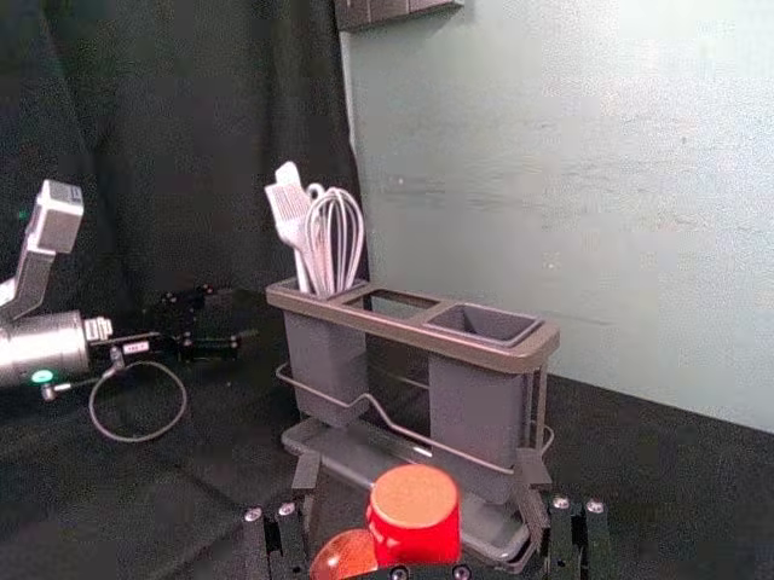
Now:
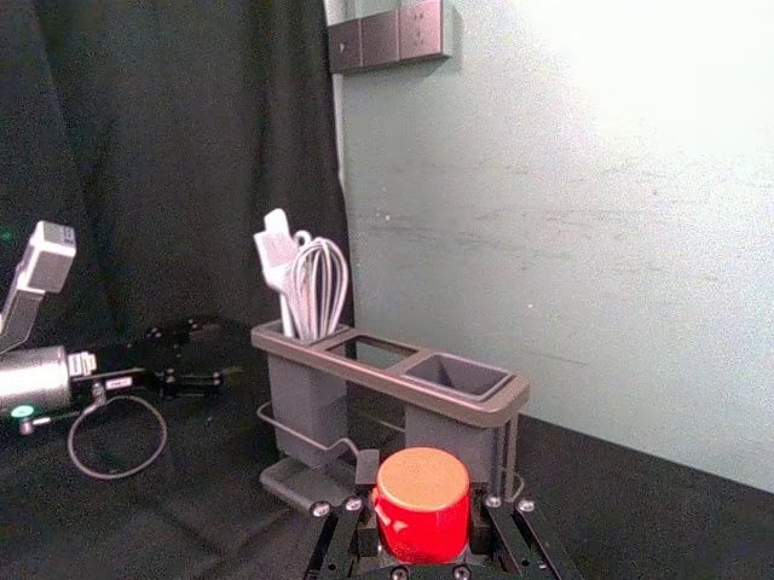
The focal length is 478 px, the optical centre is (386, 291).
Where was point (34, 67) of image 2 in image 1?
[33, 30]
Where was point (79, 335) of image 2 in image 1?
[95, 304]
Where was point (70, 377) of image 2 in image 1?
[87, 342]
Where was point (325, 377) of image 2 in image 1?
[344, 332]
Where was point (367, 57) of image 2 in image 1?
[374, 11]
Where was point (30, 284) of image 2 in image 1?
[40, 245]
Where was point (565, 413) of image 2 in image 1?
[588, 375]
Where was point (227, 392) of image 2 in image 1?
[245, 355]
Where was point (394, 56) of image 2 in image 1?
[404, 8]
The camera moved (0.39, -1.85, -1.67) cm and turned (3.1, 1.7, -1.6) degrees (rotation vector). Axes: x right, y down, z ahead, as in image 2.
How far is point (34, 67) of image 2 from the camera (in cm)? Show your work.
Same point in image 1: (33, 30)
Lens distortion: small
With the camera's turn undone = (33, 30) rotated by (-3.1, -1.7, 1.6) degrees = (28, 48)
Disparity in y = 48 - 67 = -19 px
Pixels from centre = 48 - 291 = -243 px
Depth = (focal length × move down - pixels from centre × move ahead) / disparity = (478 × (-1.85) - (-243) × (-1.67)) / (-19) = (-884.3 - 405.81) / (-19) = -1290.11 / (-19) = 67.9 cm
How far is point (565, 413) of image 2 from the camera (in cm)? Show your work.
Same point in image 1: (588, 375)
Lens distortion: small
With the camera's turn undone = (588, 375) rotated by (-3.1, -1.7, 1.6) degrees = (571, 406)
Disparity in y = 406 - 413 = -7 px, too small to triangulate
Depth by eye ≈ 87.2 cm
